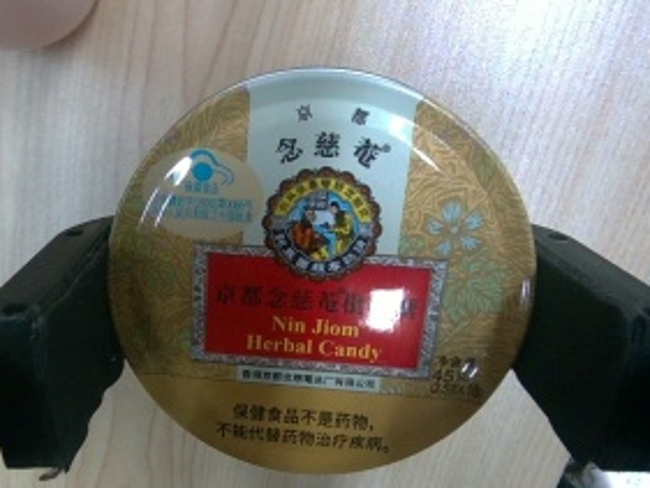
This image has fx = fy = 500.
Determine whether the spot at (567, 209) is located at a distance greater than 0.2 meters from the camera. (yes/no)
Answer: no
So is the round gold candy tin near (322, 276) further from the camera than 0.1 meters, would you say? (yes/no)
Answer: no
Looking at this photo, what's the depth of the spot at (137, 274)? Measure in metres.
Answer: roughly 0.080 meters
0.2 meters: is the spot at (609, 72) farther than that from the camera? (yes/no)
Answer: no
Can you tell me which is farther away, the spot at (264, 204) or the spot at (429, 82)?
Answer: the spot at (429, 82)
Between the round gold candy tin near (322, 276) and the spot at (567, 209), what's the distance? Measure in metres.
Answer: roughly 0.084 meters
